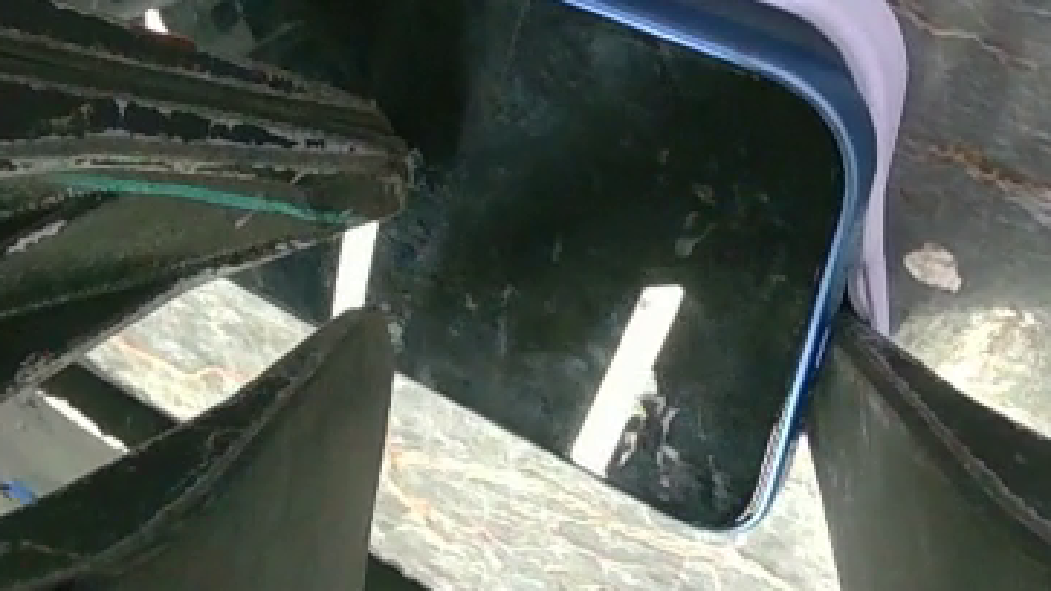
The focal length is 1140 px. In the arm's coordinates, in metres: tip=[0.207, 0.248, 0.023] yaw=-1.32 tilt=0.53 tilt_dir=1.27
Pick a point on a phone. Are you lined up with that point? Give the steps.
Phone: at (612, 262)
Where the gripper would land: (602, 334)
Offset right in the image ~ 0.003 m
Offset up in the image ~ 0.014 m
Image right, in the arm's axes = (cos(yaw), sin(yaw)) = (cos(-1.32), sin(-1.32)) = (0.248, -0.969)
Image up, in the arm's axes = (-sin(yaw), cos(yaw)) = (0.969, 0.248)
Move = offset right * image right + offset up * image up = 0.003 * (0.248, -0.969) + 0.014 * (0.969, 0.248) = (0.014, 0.001) m
Target = tip + move = (0.207, 0.248) + (0.014, 0.001) = (0.221, 0.249) m
Length of the move = sqrt(0.014**2 + 0.001**2) = 0.014 m
Lined up (within 0.02 m)? 0.014 < 0.02, so yes
